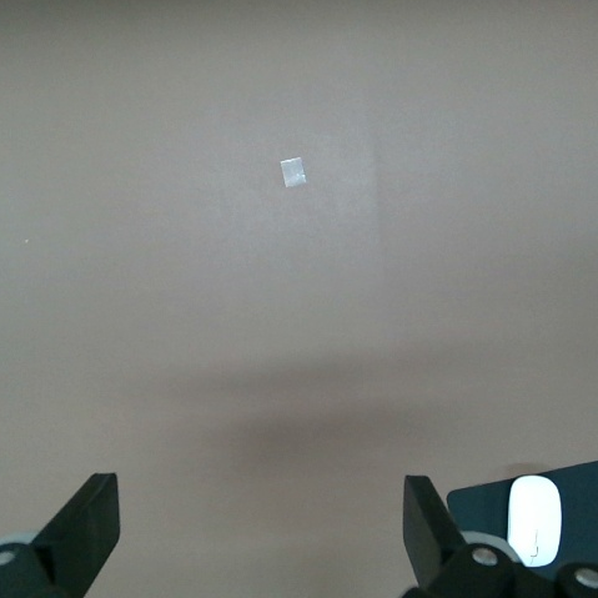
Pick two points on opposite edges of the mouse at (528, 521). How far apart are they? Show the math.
Actual size ≈ 5.8 cm
Opposite edges: (508, 521), (561, 521)
Size in pixels = 561 - 508 = 53 px
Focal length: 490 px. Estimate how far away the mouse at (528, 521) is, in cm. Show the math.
Distance from the camera = focal length × actual size / size in pixels = 490 × 5.8 / 53 = 53.6 cm
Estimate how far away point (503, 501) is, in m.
0.565
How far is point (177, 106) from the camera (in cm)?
54.0
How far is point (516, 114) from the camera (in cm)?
52.4
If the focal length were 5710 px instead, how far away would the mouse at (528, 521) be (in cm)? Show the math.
Distance from the camera = focal length × actual size / size in pixels = 5710 × 5.8 / 53 = 624.9 cm
